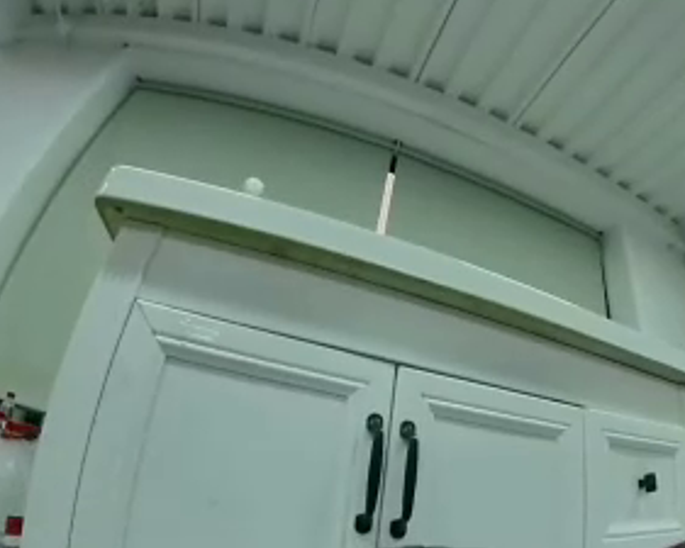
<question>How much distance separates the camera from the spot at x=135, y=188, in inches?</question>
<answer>16.2 in</answer>
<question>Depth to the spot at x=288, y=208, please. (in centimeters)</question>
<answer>43.9 cm</answer>
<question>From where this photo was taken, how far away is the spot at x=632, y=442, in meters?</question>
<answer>0.411 m</answer>
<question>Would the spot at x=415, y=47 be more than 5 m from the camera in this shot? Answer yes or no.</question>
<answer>no</answer>
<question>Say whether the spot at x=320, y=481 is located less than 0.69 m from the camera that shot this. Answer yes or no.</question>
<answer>yes</answer>
